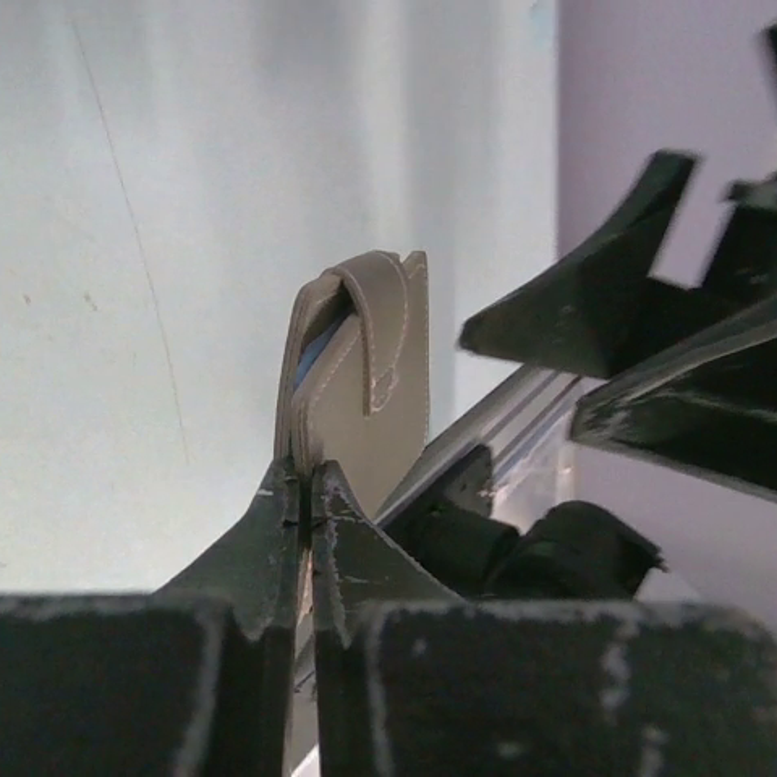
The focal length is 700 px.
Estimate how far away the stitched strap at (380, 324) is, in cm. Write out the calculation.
True span ≈ 3.3 cm
Opposite edges: (361, 254), (396, 379)
Apparent span = sqrt((396 - 361)^2 + (379 - 254)^2) = 130 px
Depth = focal length * true span / apparent span = 700 * 3.3 / 130 = 17.8 cm
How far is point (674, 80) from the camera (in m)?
0.56
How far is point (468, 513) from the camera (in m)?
0.49
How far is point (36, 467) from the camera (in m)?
0.27
